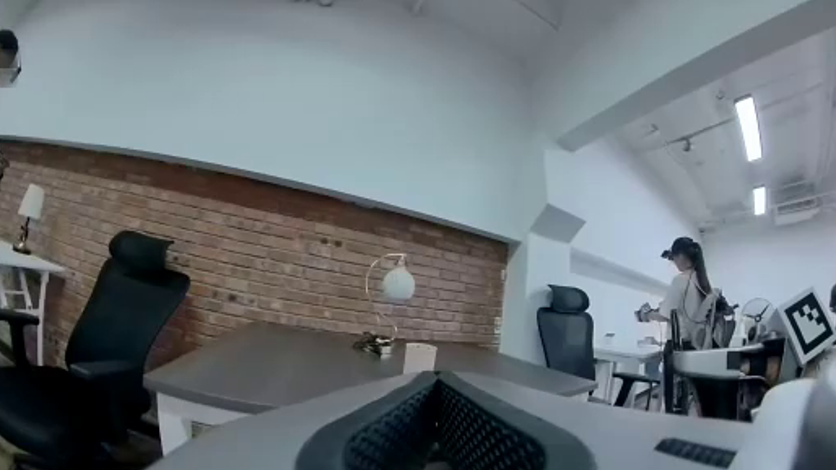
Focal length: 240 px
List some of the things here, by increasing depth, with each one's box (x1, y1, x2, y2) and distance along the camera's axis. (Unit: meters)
small white lamp: [364, 254, 416, 356], 0.958 m
black office chair: [537, 285, 595, 381], 1.320 m

